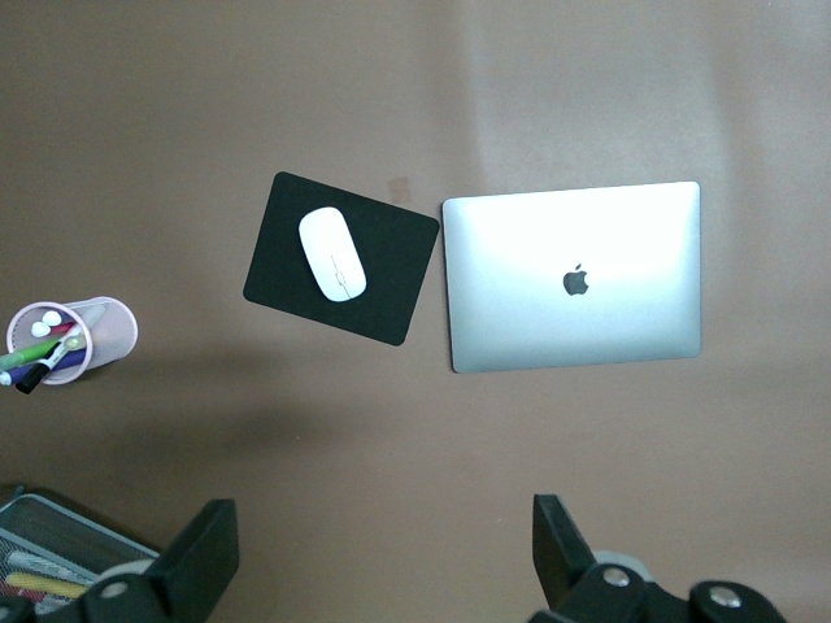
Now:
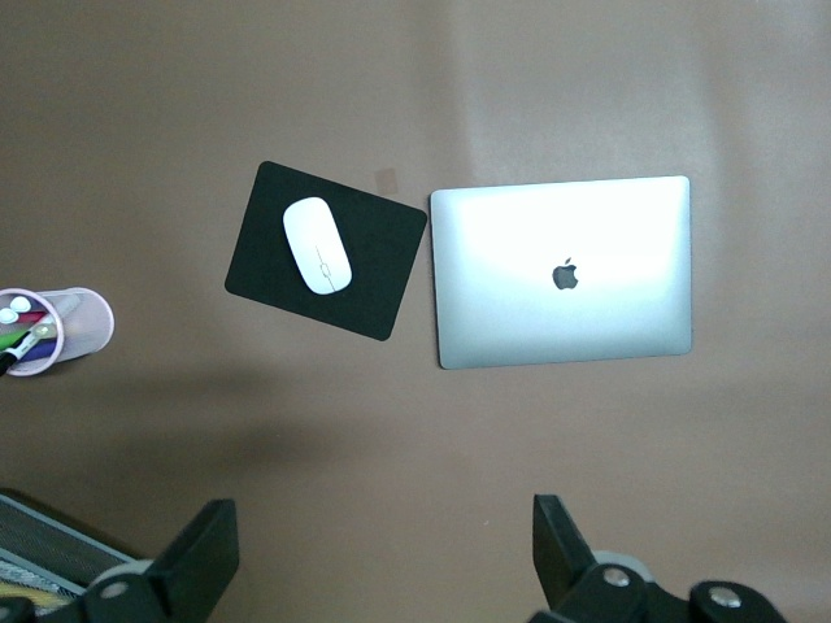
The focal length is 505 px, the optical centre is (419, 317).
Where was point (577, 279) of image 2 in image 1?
[587, 285]
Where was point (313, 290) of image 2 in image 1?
[329, 297]
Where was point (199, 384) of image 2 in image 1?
[220, 389]
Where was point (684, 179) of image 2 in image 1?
[694, 185]
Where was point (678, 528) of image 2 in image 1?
[685, 525]
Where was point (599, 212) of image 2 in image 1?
[609, 218]
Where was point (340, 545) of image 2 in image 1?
[358, 541]
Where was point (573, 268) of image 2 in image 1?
[583, 273]
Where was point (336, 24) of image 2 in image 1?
[348, 34]
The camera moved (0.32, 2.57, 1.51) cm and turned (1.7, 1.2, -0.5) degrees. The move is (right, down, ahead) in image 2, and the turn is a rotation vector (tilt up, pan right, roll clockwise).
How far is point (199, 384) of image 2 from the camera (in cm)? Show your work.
Same point in image 1: (220, 389)
Lens distortion: small
Without the rotation = (220, 389) rotated by (-1.7, -1.2, 0.5) degrees = (206, 403)
Disparity in y = 403 - 384 = 19 px
Pixels from centre = 403 - 317 = 86 px
Depth = (focal length * move down - pixels from centre * move ahead) / disparity = (505 * 2.57 - 86 * 1.51) / 19 = (1297.85 - 129.86) / 19 = 1167.99 / 19 = 61.5 cm
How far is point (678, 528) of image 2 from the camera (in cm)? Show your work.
Same point in image 1: (685, 525)
Lens distortion: small
Without the rotation = (685, 525) rotated by (-1.7, -1.2, 0.5) degrees = (673, 543)
Disparity in y = 543 - 528 = 15 px
Pixels from centre = 543 - 317 = 226 px
Depth = (focal length * move down - pixels from centre * move ahead) / disparity = (505 * 2.57 - 226 * 1.51) / 15 = (1297.85 - 341.26) / 15 = 956.59 / 15 = 63.8 cm
